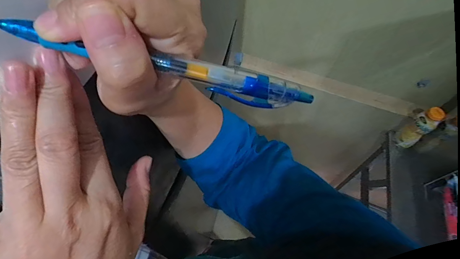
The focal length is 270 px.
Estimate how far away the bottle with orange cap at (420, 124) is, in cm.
83.0
